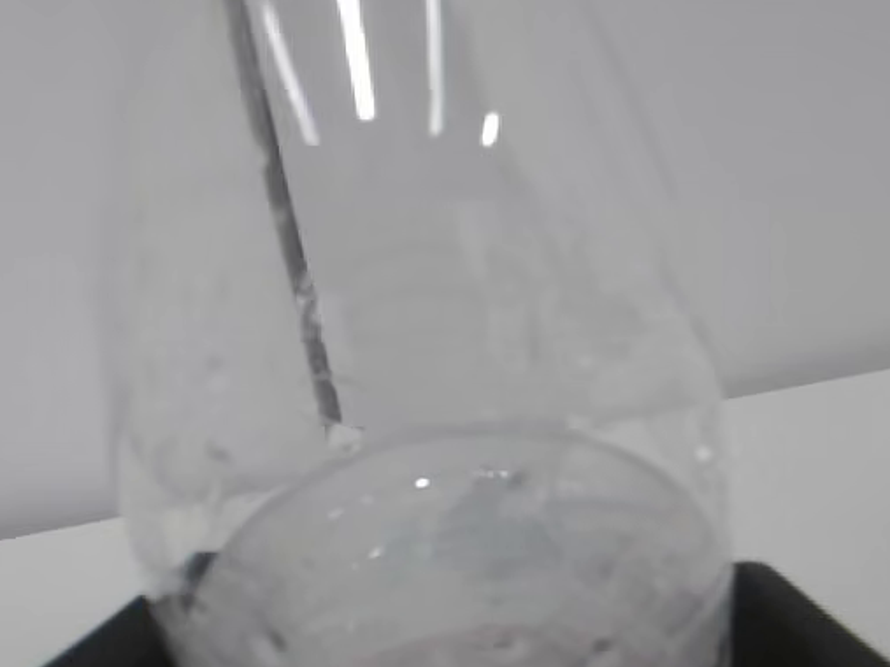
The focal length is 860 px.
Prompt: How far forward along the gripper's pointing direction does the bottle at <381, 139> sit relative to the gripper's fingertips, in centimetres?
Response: The fingertips would come level with the bottle at <381, 139> after a forward move of 23.1 cm.

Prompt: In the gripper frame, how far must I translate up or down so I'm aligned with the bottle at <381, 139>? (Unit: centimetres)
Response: For the arm to point straight at the bottle at <381, 139>, its up/down shift in the gripper's frame is 4.1 cm up.

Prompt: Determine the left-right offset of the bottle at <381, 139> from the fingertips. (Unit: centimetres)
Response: The off-center distance of the bottle at <381, 139> from the gripper centerline is 3.5 cm left.

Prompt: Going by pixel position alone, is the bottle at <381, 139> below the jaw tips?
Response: No.

